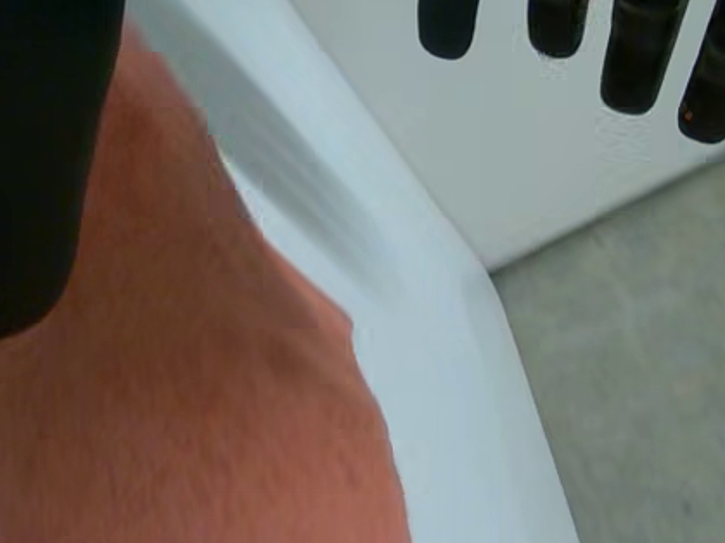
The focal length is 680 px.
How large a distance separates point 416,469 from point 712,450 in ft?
1.243

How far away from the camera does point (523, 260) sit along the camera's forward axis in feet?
2.741

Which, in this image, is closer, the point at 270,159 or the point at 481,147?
the point at 270,159

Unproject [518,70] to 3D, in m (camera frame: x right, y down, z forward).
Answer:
(0.152, -0.197, 0.661)

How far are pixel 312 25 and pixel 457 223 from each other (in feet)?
0.916

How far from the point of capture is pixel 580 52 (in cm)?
65.4

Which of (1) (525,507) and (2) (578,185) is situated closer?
(1) (525,507)

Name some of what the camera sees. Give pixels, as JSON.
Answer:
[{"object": "towel", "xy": [137, 542]}]

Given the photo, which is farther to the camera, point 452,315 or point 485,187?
point 485,187

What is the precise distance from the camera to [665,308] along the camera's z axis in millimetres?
688

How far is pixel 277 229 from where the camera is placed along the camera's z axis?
32.6 centimetres

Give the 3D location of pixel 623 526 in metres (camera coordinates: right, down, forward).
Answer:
(0.232, 0.227, 0.579)

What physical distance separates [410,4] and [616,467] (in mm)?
464

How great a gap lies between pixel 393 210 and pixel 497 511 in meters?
0.249

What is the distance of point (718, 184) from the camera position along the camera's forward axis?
0.745 metres

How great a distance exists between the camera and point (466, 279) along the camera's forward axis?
681 millimetres

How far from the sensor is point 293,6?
1.964 ft

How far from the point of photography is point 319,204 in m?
0.395
